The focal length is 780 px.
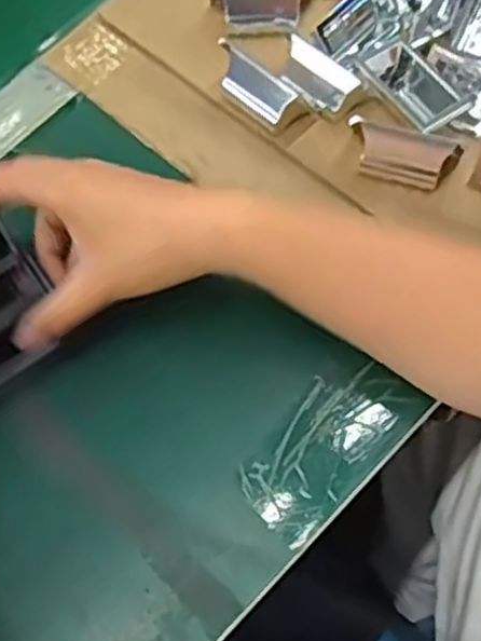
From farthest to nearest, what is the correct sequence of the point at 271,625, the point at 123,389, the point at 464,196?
the point at 271,625 → the point at 464,196 → the point at 123,389

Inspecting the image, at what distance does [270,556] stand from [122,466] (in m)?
0.092

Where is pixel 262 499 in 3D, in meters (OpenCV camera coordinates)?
(0.012, 0.094, 0.406)

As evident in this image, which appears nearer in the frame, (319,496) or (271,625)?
(319,496)

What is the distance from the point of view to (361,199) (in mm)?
467

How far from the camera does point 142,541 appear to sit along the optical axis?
403 millimetres

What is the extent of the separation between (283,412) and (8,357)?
0.504 feet

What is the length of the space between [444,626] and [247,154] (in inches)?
15.39

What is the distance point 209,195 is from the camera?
39.1 cm

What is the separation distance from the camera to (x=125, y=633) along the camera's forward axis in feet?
1.261

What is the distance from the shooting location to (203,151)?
1.605 ft

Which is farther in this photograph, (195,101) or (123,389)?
(195,101)

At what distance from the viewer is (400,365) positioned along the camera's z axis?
15.94 inches

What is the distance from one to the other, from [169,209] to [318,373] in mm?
122

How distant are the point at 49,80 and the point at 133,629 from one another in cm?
34.9

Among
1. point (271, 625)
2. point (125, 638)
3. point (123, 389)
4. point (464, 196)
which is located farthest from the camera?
point (271, 625)

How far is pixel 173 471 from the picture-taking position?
0.414 m

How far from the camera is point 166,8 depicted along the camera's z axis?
0.531 meters

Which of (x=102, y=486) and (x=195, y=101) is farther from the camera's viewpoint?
(x=195, y=101)

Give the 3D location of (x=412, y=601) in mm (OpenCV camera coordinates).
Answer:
(203, 332, 906)

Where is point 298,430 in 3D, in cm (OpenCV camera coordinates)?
(3.1, 5.9, 42.0)

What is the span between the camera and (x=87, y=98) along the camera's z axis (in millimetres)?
515

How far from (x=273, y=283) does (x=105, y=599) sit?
0.184 meters
